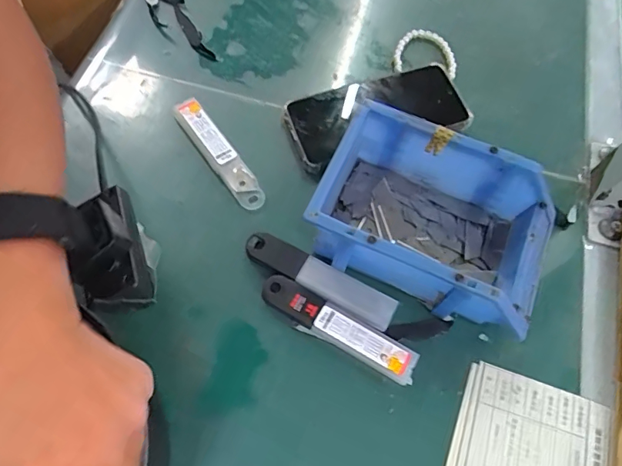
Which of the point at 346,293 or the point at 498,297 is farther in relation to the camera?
the point at 346,293

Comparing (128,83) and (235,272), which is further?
(128,83)

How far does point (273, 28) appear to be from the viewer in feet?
1.664

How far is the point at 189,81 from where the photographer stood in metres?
0.472

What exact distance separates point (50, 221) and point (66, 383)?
7.5cm

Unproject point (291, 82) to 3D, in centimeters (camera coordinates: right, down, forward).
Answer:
(-1.9, -14.9, 46.9)

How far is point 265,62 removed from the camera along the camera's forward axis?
19.10 inches

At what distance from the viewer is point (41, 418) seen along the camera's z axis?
0.188 metres

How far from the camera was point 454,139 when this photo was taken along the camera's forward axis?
0.360 metres

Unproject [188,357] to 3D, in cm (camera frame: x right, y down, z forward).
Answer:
(-9.2, 9.3, 35.5)

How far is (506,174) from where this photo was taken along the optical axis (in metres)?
0.373

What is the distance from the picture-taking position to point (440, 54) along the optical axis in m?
0.498

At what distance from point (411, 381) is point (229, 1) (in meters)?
0.434

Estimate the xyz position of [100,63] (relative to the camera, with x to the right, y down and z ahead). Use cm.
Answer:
(-22.1, -17.8, 49.7)

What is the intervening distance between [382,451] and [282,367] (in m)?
0.092

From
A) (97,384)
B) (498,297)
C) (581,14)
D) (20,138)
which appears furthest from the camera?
(581,14)

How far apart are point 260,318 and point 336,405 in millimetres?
86

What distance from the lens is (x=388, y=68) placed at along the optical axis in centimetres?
48.4

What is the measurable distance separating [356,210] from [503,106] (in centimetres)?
33.4

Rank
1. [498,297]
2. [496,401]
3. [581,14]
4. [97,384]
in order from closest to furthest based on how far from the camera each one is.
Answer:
[97,384]
[498,297]
[496,401]
[581,14]

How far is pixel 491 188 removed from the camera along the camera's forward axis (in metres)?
0.393

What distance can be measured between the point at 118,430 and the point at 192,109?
0.309 metres
